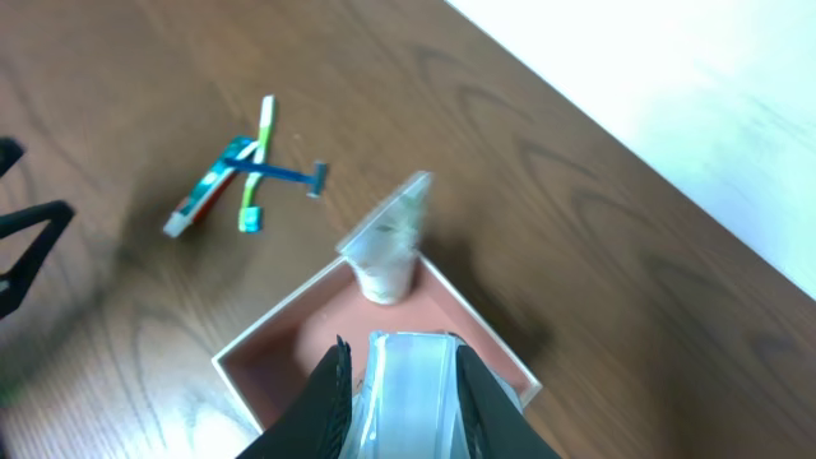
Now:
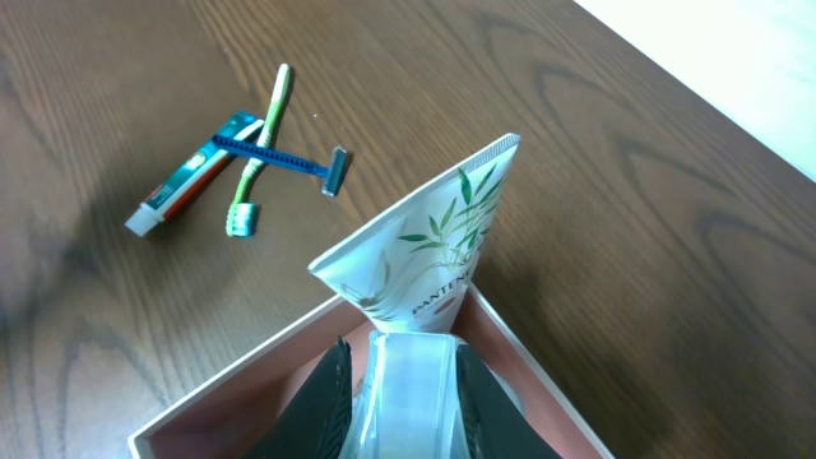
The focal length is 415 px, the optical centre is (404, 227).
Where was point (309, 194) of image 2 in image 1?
[298, 197]
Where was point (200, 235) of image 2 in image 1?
[219, 233]
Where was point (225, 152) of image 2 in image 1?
[231, 169]
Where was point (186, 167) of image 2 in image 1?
[204, 182]
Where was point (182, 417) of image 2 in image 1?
[239, 349]
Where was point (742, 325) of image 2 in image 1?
[601, 267]
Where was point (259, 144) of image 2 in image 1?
[256, 161]
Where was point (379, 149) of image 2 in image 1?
[348, 160]
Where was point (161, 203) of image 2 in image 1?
[188, 211]
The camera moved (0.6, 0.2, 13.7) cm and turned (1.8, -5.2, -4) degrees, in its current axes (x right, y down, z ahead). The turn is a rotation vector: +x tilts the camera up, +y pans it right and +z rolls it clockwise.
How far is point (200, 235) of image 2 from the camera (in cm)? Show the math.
Same point in image 1: (219, 233)
Lens distortion: small
With the camera's turn undone = (219, 233) rotated by (-1.8, 5.2, 4) degrees = (262, 234)
Shift in x = 262 - 200 = 62 px
Pixels from centre = 262 - 404 = -142 px
Depth = (focal length * move right - pixels from centre * move ahead) / shift = (415 * 0.6 - (-142) * 13.7) / 62 = (249 - (-1945.4)) / 62 = 2194.4 / 62 = 35.4 cm
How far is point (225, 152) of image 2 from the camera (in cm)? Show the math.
Same point in image 1: (231, 169)
Lens distortion: small
With the camera's turn undone = (231, 169) rotated by (-1.8, 5.2, 4) degrees = (278, 174)
Shift in x = 278 - 225 = 53 px
Pixels from centre = 278 - 404 = -126 px
Depth = (focal length * move right - pixels from centre * move ahead) / shift = (415 * 0.6 - (-126) * 13.7) / 53 = (249 - (-1726.2)) / 53 = 1975.2 / 53 = 37.3 cm
